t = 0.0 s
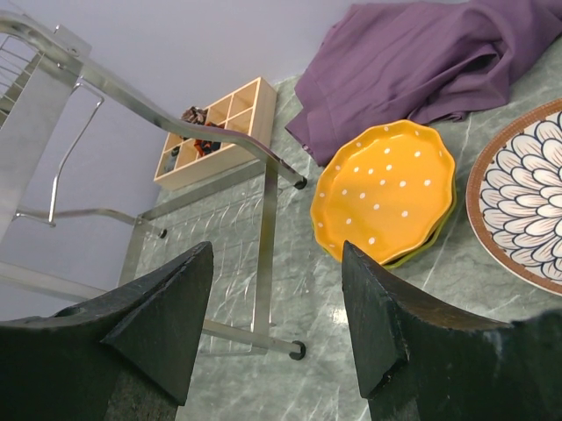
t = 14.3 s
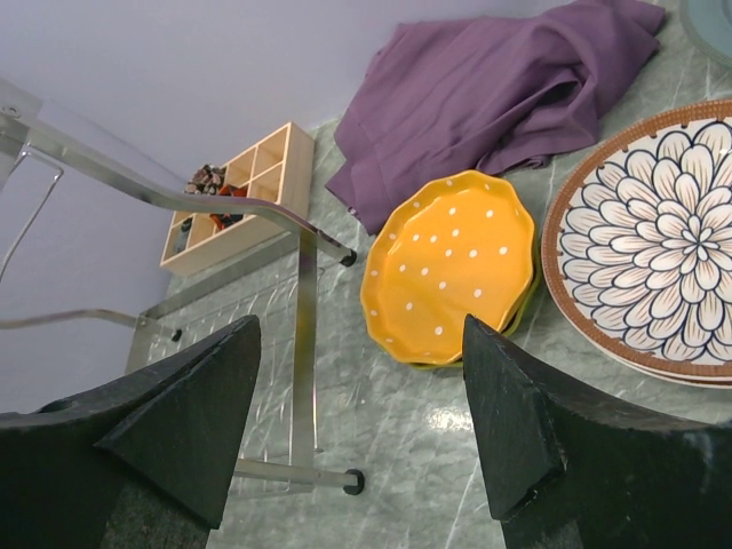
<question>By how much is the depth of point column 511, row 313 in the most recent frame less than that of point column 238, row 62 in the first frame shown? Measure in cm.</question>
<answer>37.4 centimeters.</answer>
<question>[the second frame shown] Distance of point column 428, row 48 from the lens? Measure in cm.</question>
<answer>55.8 centimeters.</answer>
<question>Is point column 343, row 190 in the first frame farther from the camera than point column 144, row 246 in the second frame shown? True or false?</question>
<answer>False.</answer>
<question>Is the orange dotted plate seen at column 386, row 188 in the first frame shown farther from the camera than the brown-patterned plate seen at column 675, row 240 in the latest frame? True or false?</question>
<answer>True.</answer>
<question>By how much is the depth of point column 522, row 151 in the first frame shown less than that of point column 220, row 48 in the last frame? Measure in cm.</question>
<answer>28.9 centimeters.</answer>
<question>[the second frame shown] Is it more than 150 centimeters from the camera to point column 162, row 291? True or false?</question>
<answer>False.</answer>
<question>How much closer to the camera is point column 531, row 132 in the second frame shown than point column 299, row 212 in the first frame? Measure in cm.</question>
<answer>10.7 centimeters.</answer>
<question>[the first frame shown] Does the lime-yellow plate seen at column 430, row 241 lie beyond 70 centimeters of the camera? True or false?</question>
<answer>False.</answer>
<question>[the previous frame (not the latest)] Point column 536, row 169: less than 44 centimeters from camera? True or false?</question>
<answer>True.</answer>
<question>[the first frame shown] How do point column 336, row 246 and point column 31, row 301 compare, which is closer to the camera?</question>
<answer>Point column 336, row 246.</answer>
